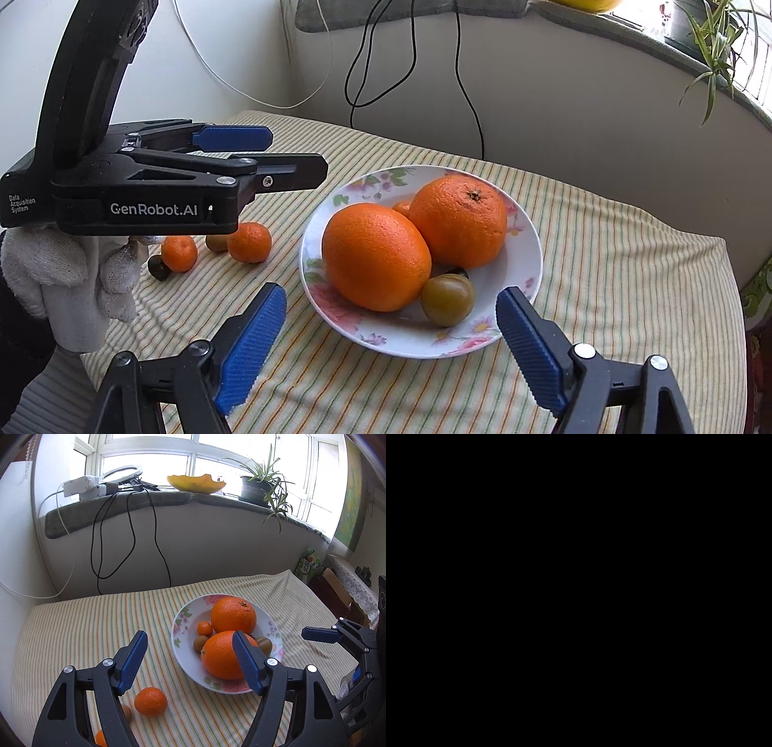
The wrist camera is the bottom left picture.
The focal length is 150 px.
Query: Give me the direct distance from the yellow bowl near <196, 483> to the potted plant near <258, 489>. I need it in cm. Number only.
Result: 26.3
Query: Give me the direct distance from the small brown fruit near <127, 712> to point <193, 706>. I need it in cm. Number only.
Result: 8.2
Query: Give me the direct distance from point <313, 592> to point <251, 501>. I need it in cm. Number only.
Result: 64.9
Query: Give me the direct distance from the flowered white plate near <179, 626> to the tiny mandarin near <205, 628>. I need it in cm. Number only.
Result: 4.0
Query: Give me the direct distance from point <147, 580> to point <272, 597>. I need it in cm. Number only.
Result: 36.7
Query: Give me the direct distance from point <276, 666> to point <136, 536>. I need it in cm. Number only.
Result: 39.2
